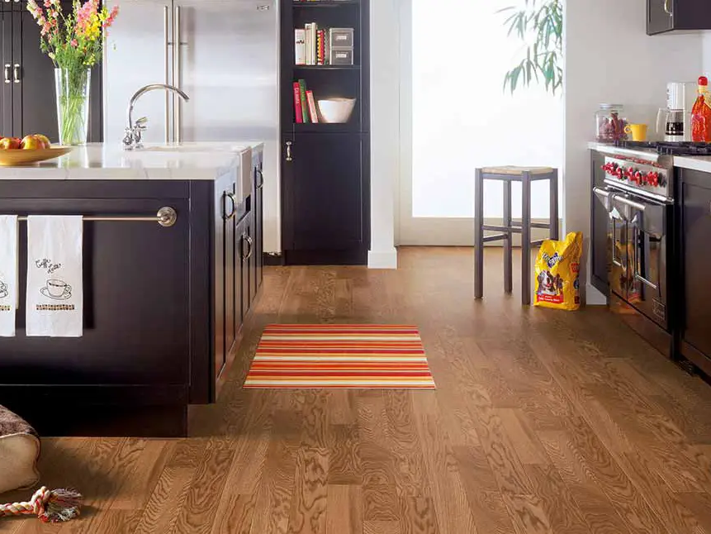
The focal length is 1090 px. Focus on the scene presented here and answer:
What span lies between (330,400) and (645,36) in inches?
117

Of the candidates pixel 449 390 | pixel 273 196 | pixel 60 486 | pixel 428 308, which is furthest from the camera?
pixel 273 196

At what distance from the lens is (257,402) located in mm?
3840

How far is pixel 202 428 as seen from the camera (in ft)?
11.5

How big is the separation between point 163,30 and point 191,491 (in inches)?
185

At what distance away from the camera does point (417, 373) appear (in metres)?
4.25

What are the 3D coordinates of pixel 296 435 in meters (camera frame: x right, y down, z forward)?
(-0.19, 0.53, 3.43)

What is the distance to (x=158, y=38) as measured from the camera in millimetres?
7025

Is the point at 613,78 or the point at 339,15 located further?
the point at 339,15

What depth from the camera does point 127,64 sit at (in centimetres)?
704

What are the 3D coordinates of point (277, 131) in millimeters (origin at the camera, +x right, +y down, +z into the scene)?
(-510, -885, 7092)

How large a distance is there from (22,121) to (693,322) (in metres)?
4.91

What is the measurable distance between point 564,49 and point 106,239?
3.24m

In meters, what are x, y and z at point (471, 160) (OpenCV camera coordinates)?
(0.87, -0.80, 8.13)

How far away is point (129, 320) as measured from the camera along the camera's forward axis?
3332mm

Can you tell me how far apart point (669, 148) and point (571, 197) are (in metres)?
1.36

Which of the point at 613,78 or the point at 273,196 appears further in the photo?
the point at 273,196

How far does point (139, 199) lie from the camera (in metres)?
3.27

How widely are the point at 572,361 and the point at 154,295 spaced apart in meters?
1.88

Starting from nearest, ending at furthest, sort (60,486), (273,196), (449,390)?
(60,486)
(449,390)
(273,196)

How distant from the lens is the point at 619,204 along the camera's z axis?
4.92 m

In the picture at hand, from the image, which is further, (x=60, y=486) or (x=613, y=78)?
(x=613, y=78)

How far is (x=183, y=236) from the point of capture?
329cm
